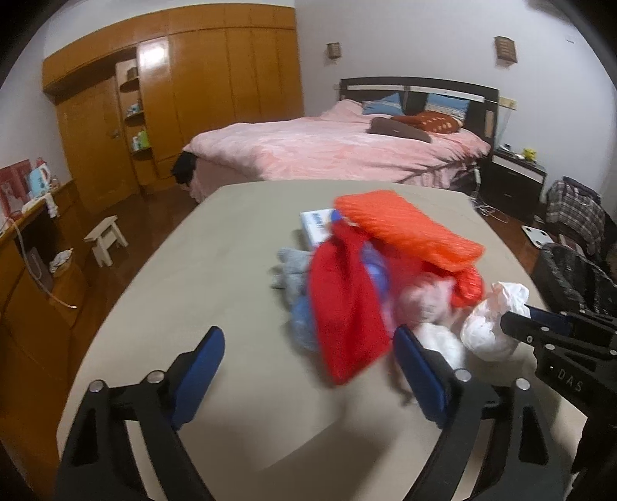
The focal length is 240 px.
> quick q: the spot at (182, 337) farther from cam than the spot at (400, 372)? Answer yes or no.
Yes
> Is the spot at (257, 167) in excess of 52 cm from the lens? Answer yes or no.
Yes
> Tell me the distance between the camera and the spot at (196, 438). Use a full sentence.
The z-distance from the camera to the spot at (196, 438) is 12.3 cm.
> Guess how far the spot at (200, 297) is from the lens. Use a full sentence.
Along the camera's viewing axis, the spot at (200, 297) is 24.5 cm out.
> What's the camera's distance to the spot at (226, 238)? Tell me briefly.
The spot at (226, 238) is at a depth of 33.9 cm.
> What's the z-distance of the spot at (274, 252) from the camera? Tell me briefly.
The spot at (274, 252) is at a depth of 30.2 cm.
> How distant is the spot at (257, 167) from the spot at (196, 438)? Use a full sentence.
The estimated distance from the spot at (257, 167) to the spot at (196, 438) is 68.4 cm.
